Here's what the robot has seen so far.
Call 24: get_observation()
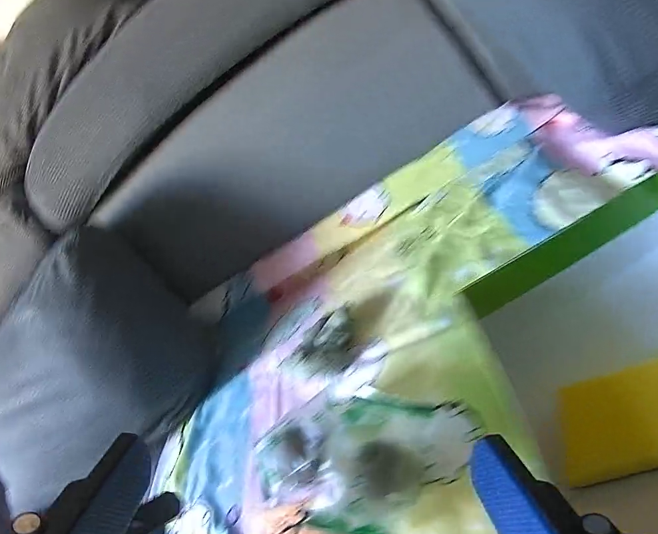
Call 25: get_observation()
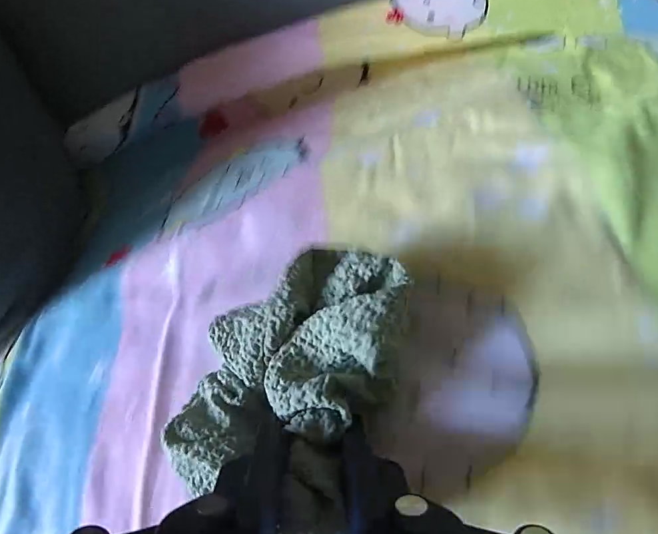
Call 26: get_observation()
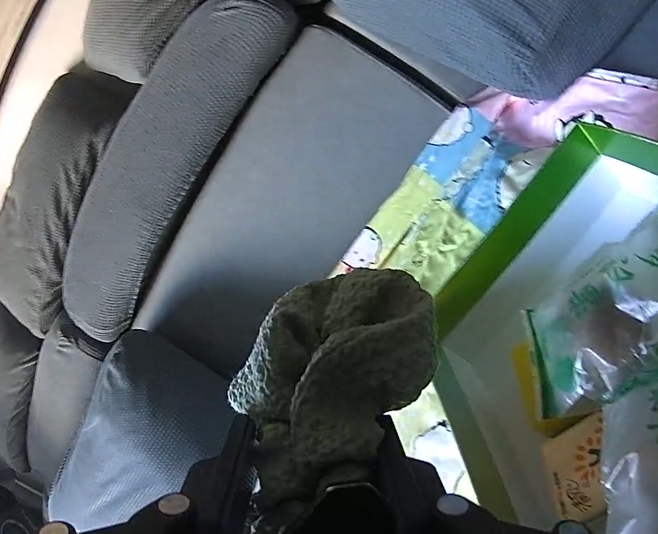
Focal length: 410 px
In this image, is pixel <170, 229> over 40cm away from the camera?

yes

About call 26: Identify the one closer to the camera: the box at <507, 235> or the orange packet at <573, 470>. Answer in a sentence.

Comparing the box at <507, 235> and the orange packet at <573, 470>, the smaller distance from the camera belongs to the orange packet.

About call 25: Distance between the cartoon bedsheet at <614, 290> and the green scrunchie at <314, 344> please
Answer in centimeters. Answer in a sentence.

Taking depth into account, the cartoon bedsheet at <614, 290> and the green scrunchie at <314, 344> are 8.9cm apart.

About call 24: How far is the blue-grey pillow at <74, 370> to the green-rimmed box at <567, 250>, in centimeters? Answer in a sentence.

The straight-line distance between the blue-grey pillow at <74, 370> and the green-rimmed box at <567, 250> is 60.3cm.

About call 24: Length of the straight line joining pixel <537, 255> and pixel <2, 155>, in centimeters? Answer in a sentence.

The distance separating pixel <537, 255> and pixel <2, 155> is roughly 84.2cm.

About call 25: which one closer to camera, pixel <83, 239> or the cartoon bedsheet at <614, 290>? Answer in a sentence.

Comparing pixel <83, 239> with the cartoon bedsheet at <614, 290>, the nearer to the camera is the cartoon bedsheet at <614, 290>.

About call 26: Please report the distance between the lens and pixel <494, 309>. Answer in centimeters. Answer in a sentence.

Seen from the camera, pixel <494, 309> lies at a depth of 28.6cm.

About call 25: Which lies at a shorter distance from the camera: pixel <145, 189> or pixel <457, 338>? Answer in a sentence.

For pixel <145, 189> versus pixel <457, 338>, closer to the camera is pixel <457, 338>.

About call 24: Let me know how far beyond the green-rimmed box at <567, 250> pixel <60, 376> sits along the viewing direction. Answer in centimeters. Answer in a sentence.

The depth gap between the green-rimmed box at <567, 250> and the farther pixel <60, 376> is 24.2cm.

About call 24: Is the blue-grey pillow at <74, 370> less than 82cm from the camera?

yes

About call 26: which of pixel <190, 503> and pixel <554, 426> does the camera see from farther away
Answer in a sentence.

Of pixel <190, 503> and pixel <554, 426>, the one with the larger depth is pixel <554, 426>.

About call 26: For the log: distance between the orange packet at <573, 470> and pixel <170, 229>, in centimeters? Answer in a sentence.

The direct distance between the orange packet at <573, 470> and pixel <170, 229> works out to 67.5cm.

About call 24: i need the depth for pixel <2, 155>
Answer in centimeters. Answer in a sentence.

As far as I can tell, pixel <2, 155> is 57.0cm from the camera.

